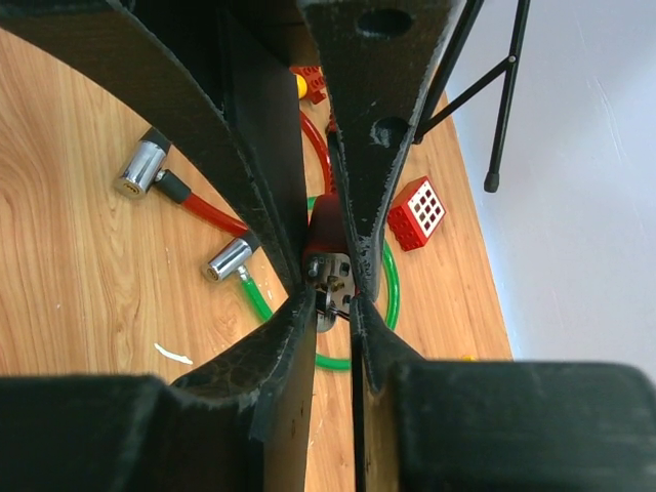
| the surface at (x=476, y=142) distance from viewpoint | 31.4 inches |
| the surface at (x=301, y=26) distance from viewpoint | 4.0 inches |
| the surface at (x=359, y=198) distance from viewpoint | 4.3 inches |
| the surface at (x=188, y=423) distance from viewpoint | 1.6 inches |
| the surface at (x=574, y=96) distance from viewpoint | 27.0 inches |
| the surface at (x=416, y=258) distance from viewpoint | 23.8 inches |
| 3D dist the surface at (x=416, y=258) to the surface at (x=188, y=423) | 22.8 inches |
